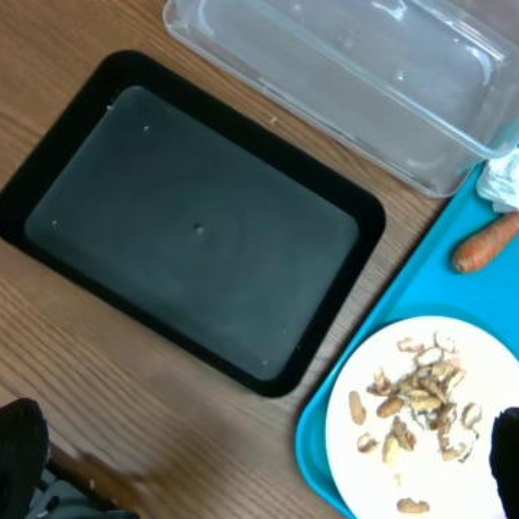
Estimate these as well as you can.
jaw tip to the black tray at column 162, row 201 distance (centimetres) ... 32.9
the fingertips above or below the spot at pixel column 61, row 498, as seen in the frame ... above
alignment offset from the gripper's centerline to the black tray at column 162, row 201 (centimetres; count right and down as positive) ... [-9.2, 5.8]
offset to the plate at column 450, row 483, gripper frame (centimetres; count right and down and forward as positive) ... [14.9, 26.2, 19.3]
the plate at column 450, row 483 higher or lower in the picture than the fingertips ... lower
